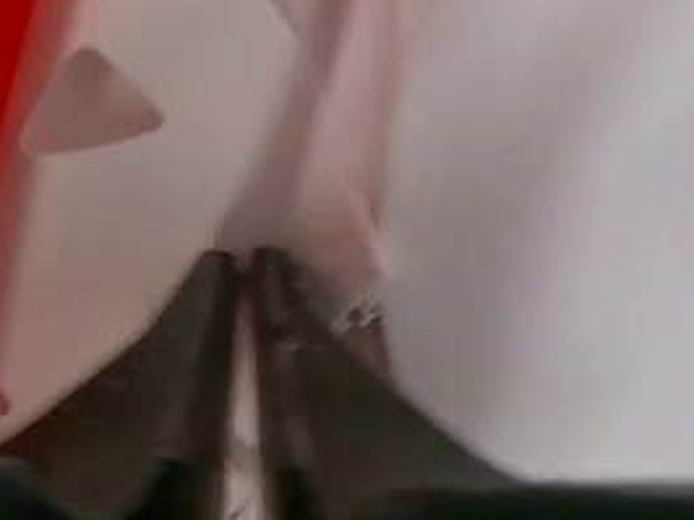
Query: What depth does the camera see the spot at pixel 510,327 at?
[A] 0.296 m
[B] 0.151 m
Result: B
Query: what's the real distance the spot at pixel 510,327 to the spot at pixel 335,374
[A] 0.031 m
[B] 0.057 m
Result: B
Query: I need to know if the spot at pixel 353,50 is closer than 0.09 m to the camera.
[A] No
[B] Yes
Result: A
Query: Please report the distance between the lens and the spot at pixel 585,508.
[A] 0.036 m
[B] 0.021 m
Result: A
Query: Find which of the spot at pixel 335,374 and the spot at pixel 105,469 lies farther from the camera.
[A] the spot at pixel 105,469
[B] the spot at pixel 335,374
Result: B
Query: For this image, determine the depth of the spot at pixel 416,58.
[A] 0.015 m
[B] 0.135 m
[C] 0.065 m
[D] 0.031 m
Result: B
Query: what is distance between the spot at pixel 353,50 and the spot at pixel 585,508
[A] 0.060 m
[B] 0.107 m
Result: B
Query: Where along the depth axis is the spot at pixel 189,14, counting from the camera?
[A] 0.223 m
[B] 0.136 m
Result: B
